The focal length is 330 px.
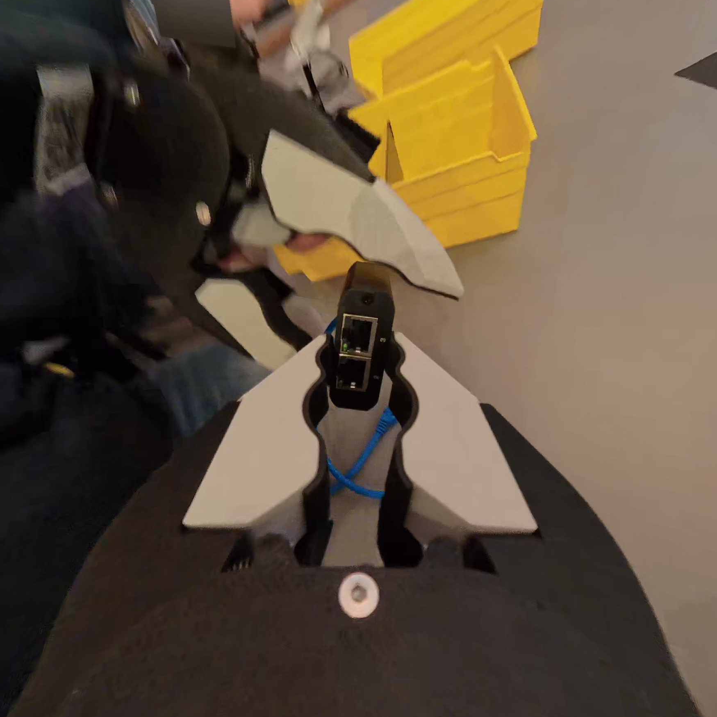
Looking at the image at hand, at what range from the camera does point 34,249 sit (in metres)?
0.31

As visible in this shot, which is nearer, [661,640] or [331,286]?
[661,640]

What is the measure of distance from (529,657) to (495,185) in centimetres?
37.1

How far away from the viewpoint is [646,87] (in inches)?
16.64

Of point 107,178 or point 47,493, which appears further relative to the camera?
point 47,493

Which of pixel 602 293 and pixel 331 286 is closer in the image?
pixel 602 293

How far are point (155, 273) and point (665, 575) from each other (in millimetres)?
329

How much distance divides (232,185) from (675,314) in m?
0.34

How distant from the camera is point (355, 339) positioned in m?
0.13

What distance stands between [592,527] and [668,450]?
0.773 ft

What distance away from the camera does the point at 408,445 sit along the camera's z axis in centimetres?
8.0

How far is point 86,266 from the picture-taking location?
0.35 m

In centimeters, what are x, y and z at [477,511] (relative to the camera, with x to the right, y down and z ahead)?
(2.4, 3.1, 6.5)

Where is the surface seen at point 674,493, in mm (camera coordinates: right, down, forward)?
(206, 88, 212)

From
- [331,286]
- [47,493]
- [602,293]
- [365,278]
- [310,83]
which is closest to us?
[365,278]

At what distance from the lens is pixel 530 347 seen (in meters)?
0.30

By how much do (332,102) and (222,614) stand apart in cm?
101.9

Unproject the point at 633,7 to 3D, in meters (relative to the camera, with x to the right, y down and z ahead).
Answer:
(0.426, -0.543, 0.530)

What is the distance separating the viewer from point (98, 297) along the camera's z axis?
0.36 meters

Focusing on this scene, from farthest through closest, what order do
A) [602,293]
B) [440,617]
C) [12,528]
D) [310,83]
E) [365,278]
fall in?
1. [310,83]
2. [602,293]
3. [12,528]
4. [365,278]
5. [440,617]

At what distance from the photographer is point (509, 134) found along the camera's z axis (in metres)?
0.36

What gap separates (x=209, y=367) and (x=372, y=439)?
262mm

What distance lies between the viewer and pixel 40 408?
11.12 inches
